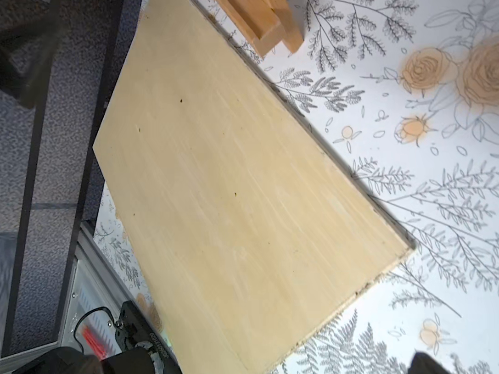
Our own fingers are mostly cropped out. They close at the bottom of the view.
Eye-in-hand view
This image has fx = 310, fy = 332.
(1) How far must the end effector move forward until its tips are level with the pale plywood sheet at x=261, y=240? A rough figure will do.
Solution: 19 cm
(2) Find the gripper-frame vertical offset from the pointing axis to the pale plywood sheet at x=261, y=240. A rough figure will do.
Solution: down 8 cm
